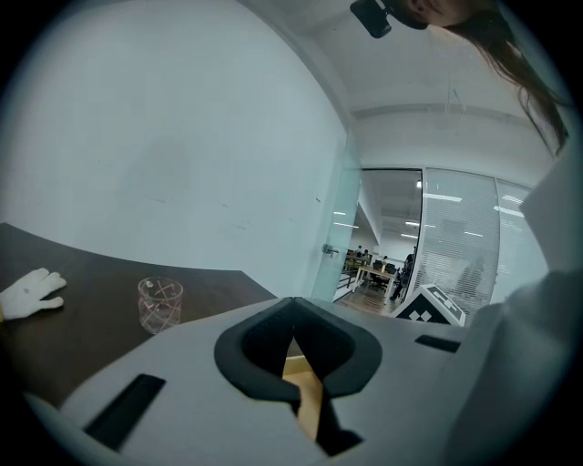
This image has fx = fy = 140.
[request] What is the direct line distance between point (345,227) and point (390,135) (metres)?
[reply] 2.08
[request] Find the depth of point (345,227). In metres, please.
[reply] 1.78
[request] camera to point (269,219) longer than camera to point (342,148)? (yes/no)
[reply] no
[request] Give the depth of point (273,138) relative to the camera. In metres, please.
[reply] 0.79
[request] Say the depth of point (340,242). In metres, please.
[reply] 1.69
